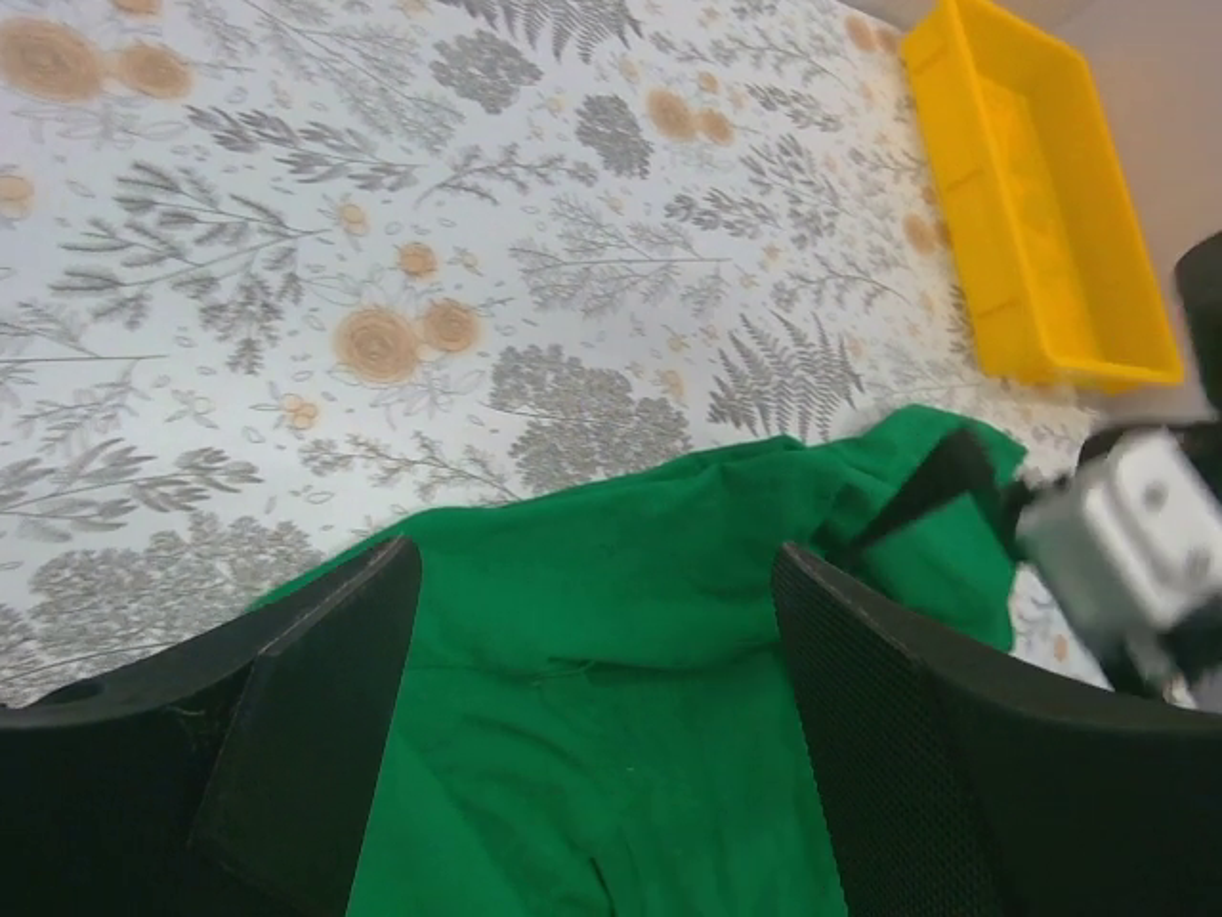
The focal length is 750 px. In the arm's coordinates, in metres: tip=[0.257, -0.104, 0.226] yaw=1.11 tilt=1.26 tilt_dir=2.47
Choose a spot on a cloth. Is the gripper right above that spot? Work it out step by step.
Cloth: at (596, 753)
Spot straight below the gripper: (323, 637)
Gap right in the picture ≈ 0.135 m
Gap up in the picture ≈ -0.049 m
Picture right, in the arm's axes = (cos(yaw), sin(yaw)) = (cos(1.11), sin(1.11)) = (0.445, 0.896)
Picture up, in the arm's axes = (-sin(yaw), cos(yaw)) = (-0.896, 0.445)
Move = gap right × picture right + gap up × picture up = 0.135 × (0.445, 0.896) + (-0.049) × (-0.896, 0.445) = (0.104, 0.099) m
New position = tip + move = (0.257, -0.104) + (0.104, 0.099) = (0.361, -0.005) m
Distance to move = √(0.104² + 0.099²) = 0.144 m
Lined up (within 0.02 m)? 0.144 ≥ 0.02, so no
